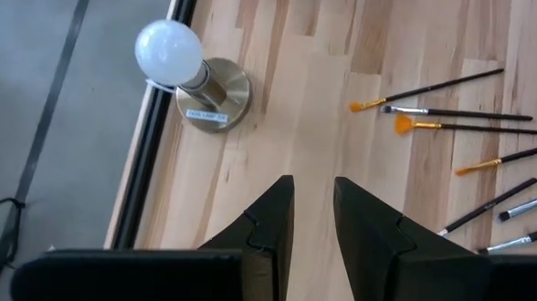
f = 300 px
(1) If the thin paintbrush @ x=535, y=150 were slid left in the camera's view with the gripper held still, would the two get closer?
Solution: yes
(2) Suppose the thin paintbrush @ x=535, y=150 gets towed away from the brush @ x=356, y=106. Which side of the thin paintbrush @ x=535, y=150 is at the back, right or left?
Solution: left
